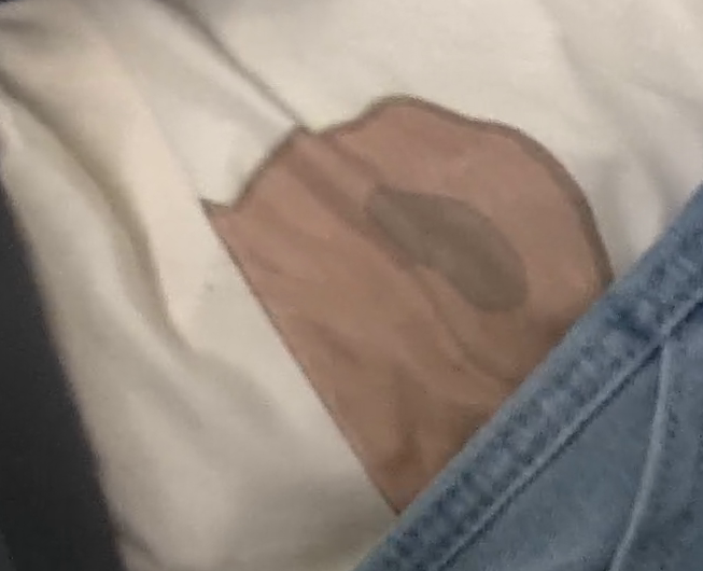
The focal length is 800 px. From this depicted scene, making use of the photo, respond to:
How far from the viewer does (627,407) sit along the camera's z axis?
14.6cm

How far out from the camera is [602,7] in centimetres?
17.1

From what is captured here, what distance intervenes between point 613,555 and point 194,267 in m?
0.111

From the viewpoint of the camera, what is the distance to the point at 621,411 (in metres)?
0.146

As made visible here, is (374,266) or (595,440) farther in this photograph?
(374,266)

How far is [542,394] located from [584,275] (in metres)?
0.032

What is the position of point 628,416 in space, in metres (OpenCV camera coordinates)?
(0.054, 0.024, 0.145)

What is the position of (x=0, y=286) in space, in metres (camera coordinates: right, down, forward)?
(-0.082, -0.002, 0.173)

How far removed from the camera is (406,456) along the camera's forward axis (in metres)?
0.171

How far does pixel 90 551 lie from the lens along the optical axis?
6.54 inches

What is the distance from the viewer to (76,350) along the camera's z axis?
178 millimetres

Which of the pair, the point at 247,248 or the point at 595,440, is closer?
the point at 595,440

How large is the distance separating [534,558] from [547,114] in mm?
95

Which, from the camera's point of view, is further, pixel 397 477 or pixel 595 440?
pixel 397 477

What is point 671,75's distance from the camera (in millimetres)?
166

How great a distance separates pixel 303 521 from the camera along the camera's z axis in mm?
175

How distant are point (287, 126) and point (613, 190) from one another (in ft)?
0.245

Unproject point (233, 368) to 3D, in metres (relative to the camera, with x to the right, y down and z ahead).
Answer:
(-0.027, 0.019, 0.175)

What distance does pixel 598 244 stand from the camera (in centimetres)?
16.6

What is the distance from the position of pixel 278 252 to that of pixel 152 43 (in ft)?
0.242

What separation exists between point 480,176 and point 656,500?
7.7 centimetres
